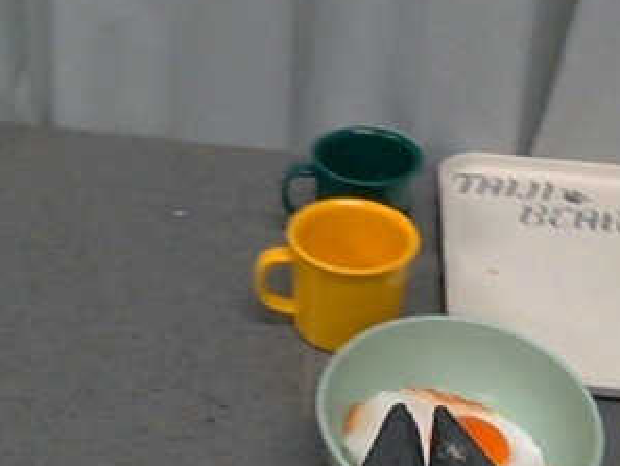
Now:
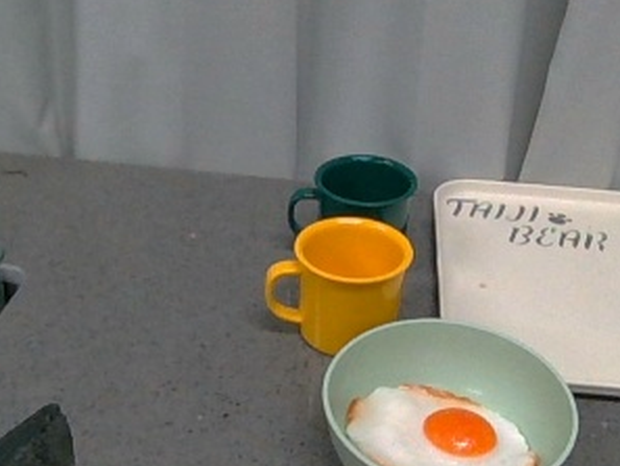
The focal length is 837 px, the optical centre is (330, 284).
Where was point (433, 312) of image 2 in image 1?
[438, 302]
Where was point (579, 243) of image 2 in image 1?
[597, 225]
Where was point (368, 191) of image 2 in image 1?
[369, 168]
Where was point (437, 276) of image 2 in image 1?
[443, 261]
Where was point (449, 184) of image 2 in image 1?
[456, 158]
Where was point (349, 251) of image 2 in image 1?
[349, 238]
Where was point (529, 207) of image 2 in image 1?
[543, 184]
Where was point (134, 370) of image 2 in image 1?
[112, 367]
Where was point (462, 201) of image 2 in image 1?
[470, 177]
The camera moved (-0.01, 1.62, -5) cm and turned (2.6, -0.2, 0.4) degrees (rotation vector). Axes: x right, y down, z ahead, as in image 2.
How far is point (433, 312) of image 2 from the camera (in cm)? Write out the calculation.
In image 1: (438, 302)
Lens distortion: small
Without the rotation = (438, 302) rotated by (-2.6, 0.2, -0.4) degrees = (441, 339)
Shift in y = 339 - 312 = 27 px
Pixels from centre = 339 - 284 = 55 px
Depth = (focal length · move down - pixels from centre · move ahead) / shift = (837 · 1.62 - 55 · (-5)) / 27 = (1355.94 - (-275)) / 27 = 1630.94 / 27 = 60.4 cm
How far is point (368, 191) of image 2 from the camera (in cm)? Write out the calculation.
In image 1: (369, 168)
Lens distortion: small
Without the rotation = (369, 168) rotated by (-2.6, 0.2, -0.4) degrees = (371, 206)
Shift in y = 206 - 191 = 15 px
Pixels from centre = 206 - 284 = -78 px
Depth = (focal length · move down - pixels from centre · move ahead) / shift = (837 · 1.62 - (-78) · (-5)) / 15 = (1355.94 - 390) / 15 = 965.94 / 15 = 64.4 cm
